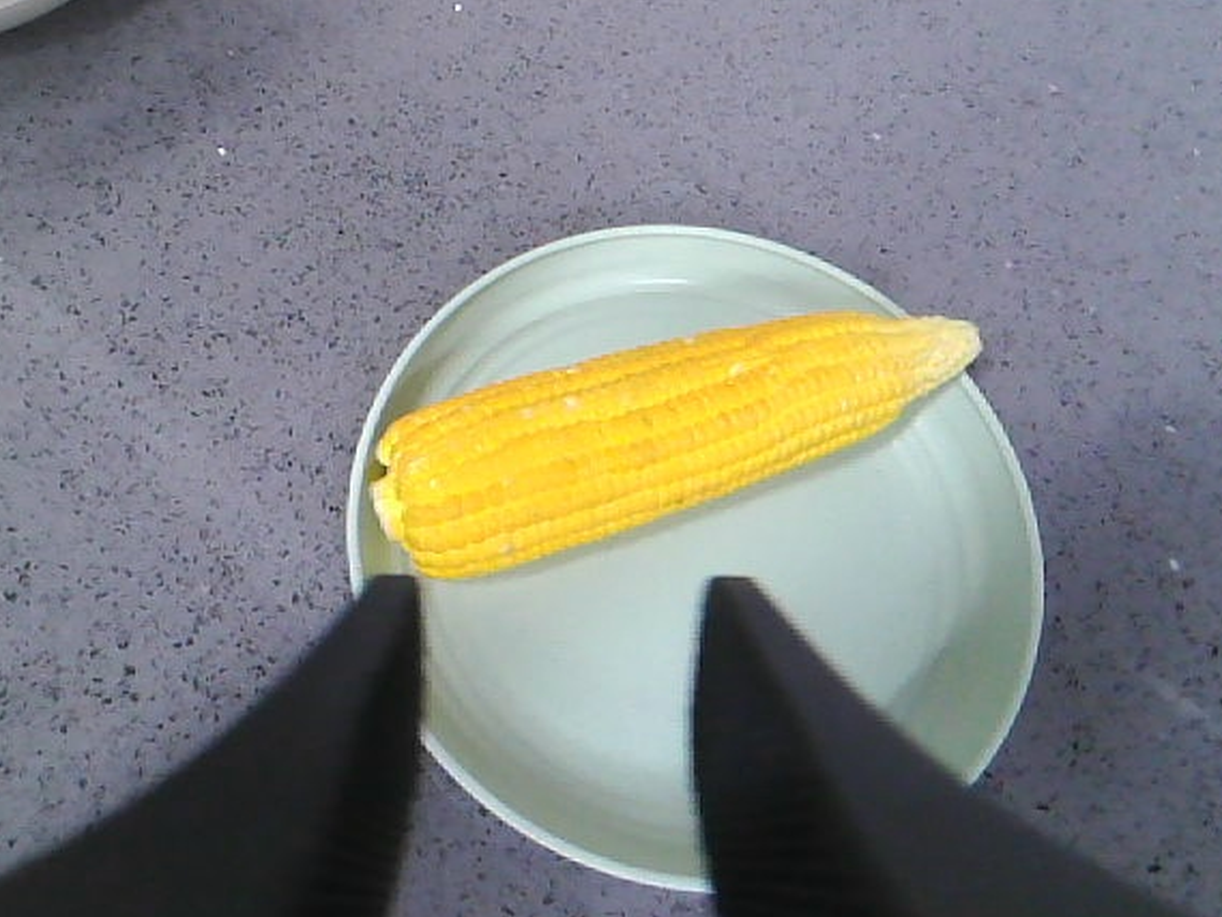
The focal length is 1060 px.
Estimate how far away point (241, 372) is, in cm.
33.0
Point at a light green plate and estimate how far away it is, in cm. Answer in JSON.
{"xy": [894, 546], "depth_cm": 31.3}
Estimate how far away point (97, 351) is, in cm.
32.9
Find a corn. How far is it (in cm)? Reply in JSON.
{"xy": [516, 471], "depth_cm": 27.2}
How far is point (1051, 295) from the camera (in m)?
0.372
